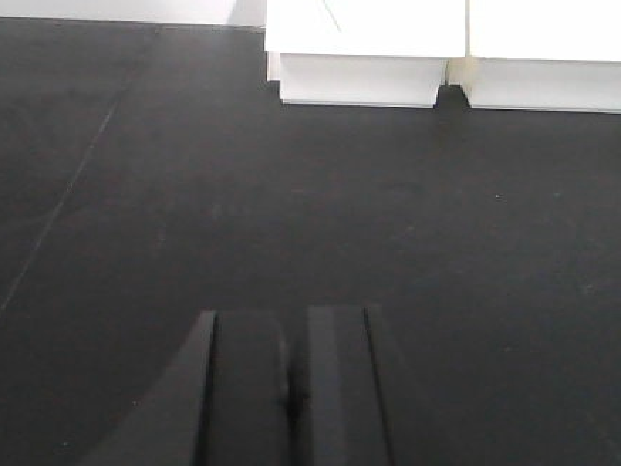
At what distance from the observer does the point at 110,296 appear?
364 mm

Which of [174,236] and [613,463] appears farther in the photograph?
[174,236]

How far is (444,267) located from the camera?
40.0cm

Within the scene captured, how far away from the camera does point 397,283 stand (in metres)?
0.385

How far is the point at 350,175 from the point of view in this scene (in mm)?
478

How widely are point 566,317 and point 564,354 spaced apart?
28 mm

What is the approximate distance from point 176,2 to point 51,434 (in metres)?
0.550

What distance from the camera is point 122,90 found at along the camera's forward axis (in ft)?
1.906

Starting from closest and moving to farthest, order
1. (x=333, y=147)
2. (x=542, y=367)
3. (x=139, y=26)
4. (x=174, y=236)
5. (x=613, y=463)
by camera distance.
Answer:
1. (x=613, y=463)
2. (x=542, y=367)
3. (x=174, y=236)
4. (x=333, y=147)
5. (x=139, y=26)

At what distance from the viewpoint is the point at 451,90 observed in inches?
23.84

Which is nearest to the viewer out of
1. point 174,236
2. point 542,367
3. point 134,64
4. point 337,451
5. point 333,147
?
point 337,451

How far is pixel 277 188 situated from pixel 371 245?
0.082 meters

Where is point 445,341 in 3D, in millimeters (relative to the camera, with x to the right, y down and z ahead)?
(66, 53, 351)

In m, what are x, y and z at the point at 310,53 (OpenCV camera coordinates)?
(0.001, -0.138, 0.530)

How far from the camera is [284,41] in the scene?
52.7cm

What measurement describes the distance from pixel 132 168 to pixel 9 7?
1.265 feet

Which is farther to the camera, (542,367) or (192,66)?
(192,66)

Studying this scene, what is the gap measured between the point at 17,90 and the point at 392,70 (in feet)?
1.015

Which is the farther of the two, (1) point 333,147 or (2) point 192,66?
(2) point 192,66

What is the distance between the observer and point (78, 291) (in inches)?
14.37

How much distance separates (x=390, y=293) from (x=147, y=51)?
0.399 meters

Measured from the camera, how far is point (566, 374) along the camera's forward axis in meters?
0.340

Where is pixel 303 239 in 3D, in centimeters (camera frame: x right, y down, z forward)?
(-0.4, 0.4, 41.4)
